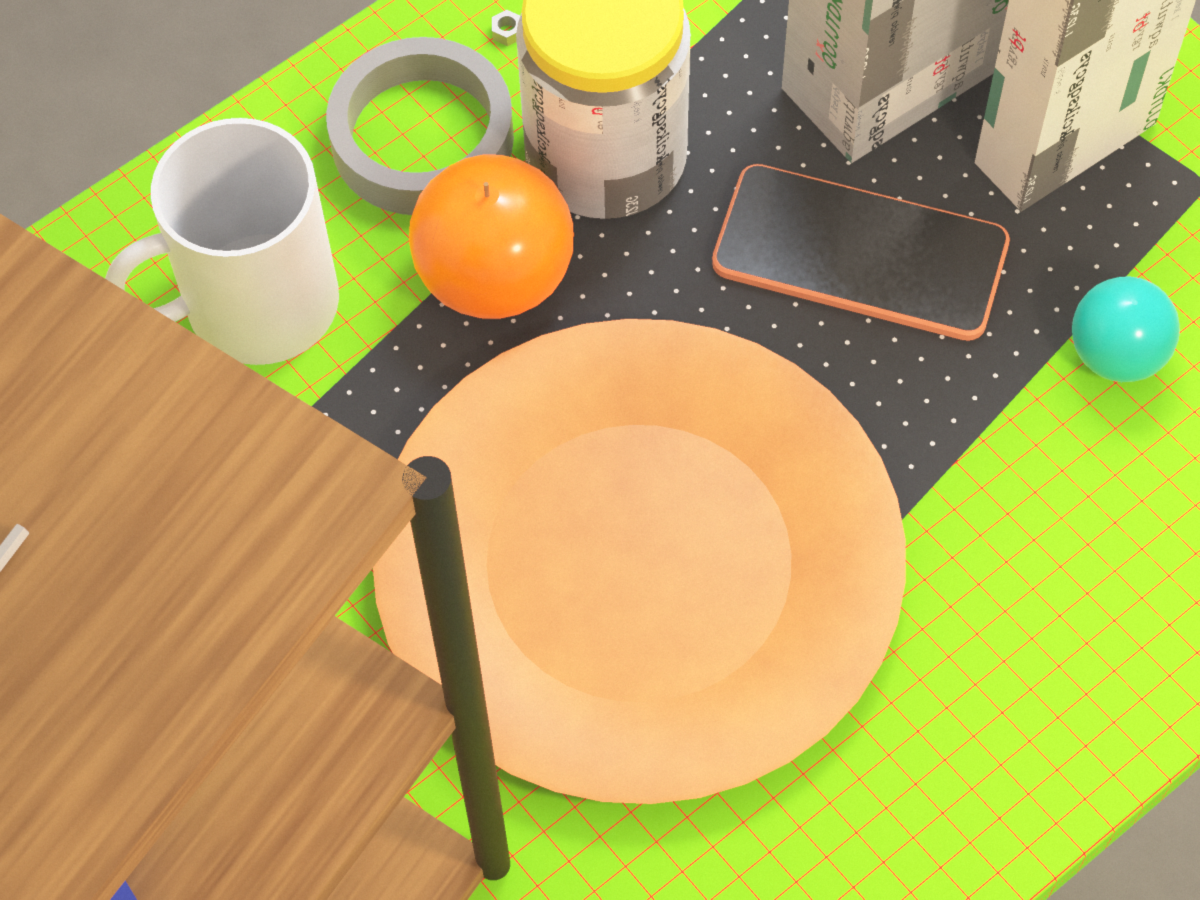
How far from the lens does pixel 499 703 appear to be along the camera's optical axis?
1.172 meters

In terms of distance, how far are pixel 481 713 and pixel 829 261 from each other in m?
0.411

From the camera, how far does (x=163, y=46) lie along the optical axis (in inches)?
88.73

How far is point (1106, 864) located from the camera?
1890mm

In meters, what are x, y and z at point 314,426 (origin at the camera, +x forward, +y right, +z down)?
(0.802, -0.092, -0.008)

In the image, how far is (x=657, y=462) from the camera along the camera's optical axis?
1.237m

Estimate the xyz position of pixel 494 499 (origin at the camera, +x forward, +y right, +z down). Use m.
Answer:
(1.228, -0.052, 0.024)

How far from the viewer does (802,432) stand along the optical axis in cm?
123.5

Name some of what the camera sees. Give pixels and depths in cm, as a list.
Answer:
- nut [505, 21]: 136.4 cm
- ball [1125, 329]: 121.6 cm

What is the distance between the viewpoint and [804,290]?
4.191 ft

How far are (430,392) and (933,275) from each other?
266mm

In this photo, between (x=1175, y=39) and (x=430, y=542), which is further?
(x=1175, y=39)

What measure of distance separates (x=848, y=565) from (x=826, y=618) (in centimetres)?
3.0

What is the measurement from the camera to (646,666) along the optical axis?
1187mm

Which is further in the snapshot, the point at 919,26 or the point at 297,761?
the point at 919,26

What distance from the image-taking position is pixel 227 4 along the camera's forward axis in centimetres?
227.4

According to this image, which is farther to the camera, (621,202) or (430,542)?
(621,202)

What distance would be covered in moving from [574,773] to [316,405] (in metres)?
0.242
